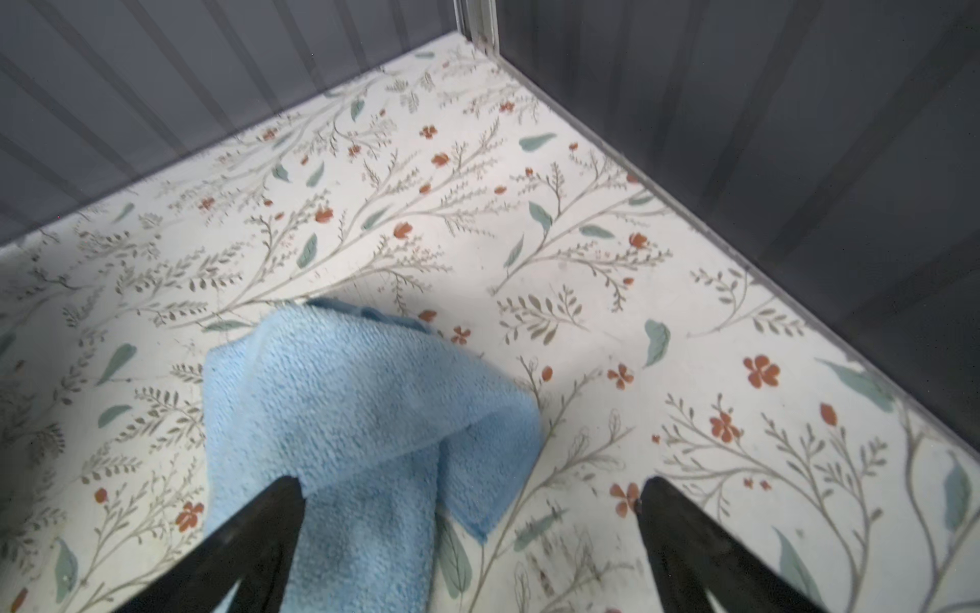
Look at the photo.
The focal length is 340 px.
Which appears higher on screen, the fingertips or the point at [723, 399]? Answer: The point at [723, 399].
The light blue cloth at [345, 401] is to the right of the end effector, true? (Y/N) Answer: N.
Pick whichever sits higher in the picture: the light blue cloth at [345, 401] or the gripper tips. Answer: The light blue cloth at [345, 401].
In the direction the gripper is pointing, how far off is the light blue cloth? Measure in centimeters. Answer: 5.3 cm.
